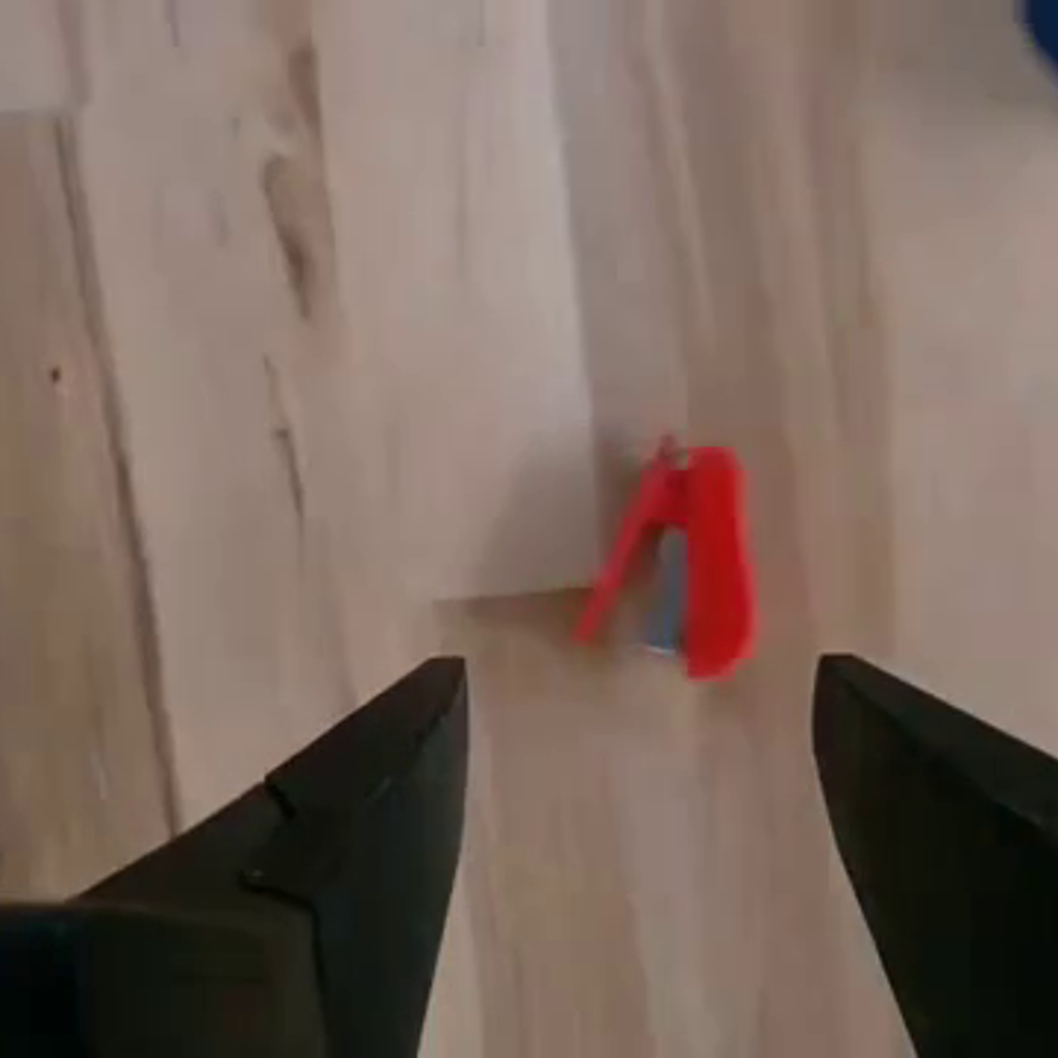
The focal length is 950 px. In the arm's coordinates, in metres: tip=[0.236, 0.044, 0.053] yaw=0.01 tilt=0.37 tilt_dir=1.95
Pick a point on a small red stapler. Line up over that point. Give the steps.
Small red stapler: pixel (680, 598)
Going straight down, the gripper lands at: (668, 629)
Offset right in the picture ≈ 0.001 m
Offset up in the picture ≈ 0.005 m
Picture right, in the arm's axes = (cos(yaw), sin(yaw)) = (cos(0.01), sin(0.01)) = (1.000, 0.010)
Picture up, in the arm's axes = (-sin(yaw), cos(yaw)) = (-0.010, 1.000)
Move = offset right × picture right + offset up × picture up = 0.001 × (1.000, 0.010) + 0.005 × (-0.010, 1.000) = (0.001, 0.005) m
Target = tip + move = (0.236, 0.044) + (0.001, 0.005) = (0.237, 0.049) m
Distance to move = √(0.001² + 0.005²) = 0.005 m
Already lined up (within 0.02 m)? 0.005 < 0.02, so yes
